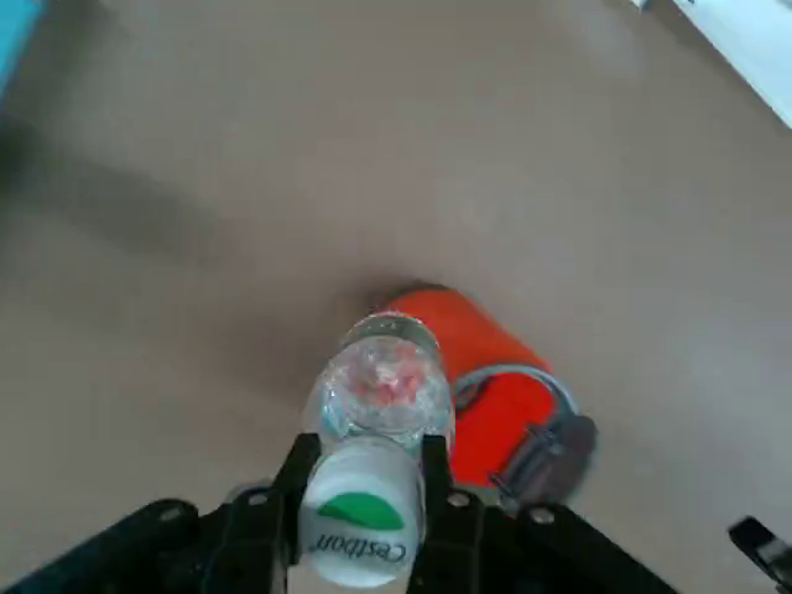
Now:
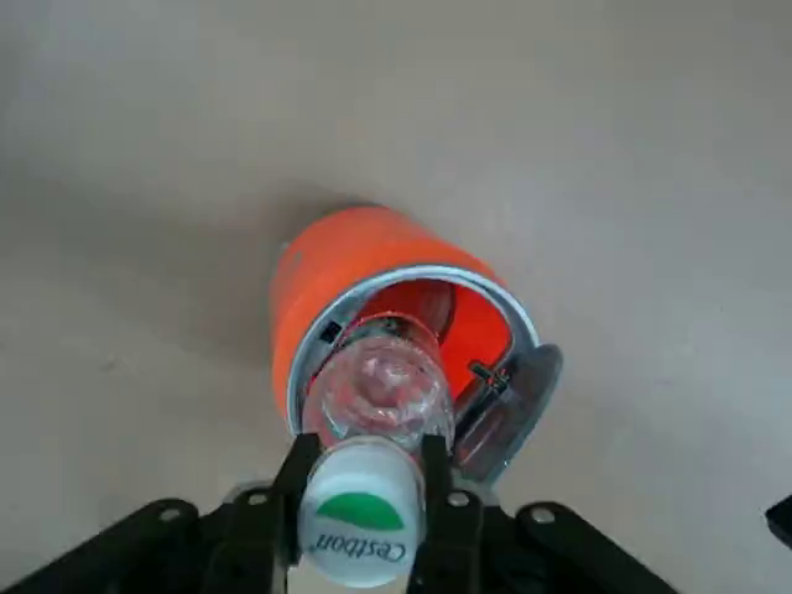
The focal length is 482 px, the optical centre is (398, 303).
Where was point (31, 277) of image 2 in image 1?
[170, 351]
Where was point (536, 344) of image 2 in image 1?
[575, 412]
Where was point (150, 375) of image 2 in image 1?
[253, 422]
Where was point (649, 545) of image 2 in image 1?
[646, 548]
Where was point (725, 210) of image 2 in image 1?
[708, 277]
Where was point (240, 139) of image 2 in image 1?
[332, 241]
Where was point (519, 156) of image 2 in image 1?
[545, 244]
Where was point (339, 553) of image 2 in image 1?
moved
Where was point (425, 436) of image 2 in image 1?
on the gripper
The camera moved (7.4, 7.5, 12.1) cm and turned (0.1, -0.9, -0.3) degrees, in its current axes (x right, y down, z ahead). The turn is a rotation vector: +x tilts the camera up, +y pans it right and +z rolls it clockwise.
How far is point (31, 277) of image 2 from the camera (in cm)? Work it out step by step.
In image 1: (170, 351)
Lens distortion: small
Without the rotation = (170, 351) rotated by (-0.1, 0.9, 0.3) degrees = (179, 350)
Parallax in x = 179 - 31 = 148 px
Pixels from centre = 179 - 398 = -219 px
Depth = (focal length * move right - pixels from centre * move ahead) / parallax = (482 * 7.4 - (-219) * 12.1) / 148 = (3566.8 - (-2649.9)) / 148 = 6216.7 / 148 = 42.0 cm
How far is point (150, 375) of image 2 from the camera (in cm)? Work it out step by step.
In image 1: (253, 422)
Lens distortion: small
Without the rotation = (253, 422) rotated by (-0.1, 0.9, 0.3) degrees = (261, 422)
Parallax in x = 261 - 150 = 111 px
Pixels from centre = 261 - 398 = -137 px
Depth = (focal length * move right - pixels from centre * move ahead) / parallax = (482 * 7.4 - (-137) * 12.1) / 111 = (3566.8 - (-1657.7)) / 111 = 5224.5 / 111 = 47.1 cm
